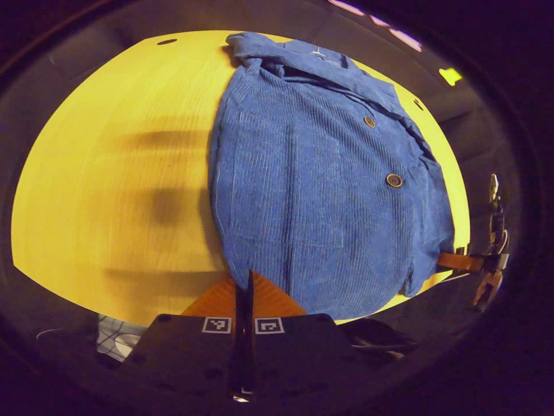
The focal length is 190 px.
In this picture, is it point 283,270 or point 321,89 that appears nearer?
point 283,270

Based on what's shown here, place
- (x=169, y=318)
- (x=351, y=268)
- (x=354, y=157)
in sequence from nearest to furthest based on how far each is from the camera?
(x=169, y=318)
(x=351, y=268)
(x=354, y=157)

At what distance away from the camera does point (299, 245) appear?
0.505 ft

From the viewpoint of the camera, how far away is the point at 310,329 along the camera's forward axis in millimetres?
68

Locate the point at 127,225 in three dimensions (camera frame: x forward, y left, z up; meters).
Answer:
(0.124, 0.131, -0.017)

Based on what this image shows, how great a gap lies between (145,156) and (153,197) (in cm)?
5.1

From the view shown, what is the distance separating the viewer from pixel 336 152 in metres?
0.197

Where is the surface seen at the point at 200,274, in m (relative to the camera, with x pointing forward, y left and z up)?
(0.135, 0.062, -0.063)

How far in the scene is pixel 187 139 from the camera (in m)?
0.157

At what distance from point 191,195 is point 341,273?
0.159 meters

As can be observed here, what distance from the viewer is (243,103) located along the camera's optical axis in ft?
0.589

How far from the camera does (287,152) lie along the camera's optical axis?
6.95 inches

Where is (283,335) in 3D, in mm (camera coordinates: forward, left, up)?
(63, -6, -63)

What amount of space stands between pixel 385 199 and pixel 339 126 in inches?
4.50

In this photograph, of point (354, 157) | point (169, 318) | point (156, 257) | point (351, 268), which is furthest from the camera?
point (354, 157)

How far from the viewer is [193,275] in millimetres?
133

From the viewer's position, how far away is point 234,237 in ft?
0.472

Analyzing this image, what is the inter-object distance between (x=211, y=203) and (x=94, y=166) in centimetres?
15.1

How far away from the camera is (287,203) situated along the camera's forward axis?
6.41 inches

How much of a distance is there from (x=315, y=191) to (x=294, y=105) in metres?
0.131

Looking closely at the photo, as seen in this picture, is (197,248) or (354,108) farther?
(354,108)

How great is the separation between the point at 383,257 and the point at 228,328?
6.91 inches

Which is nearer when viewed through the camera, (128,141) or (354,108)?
(128,141)
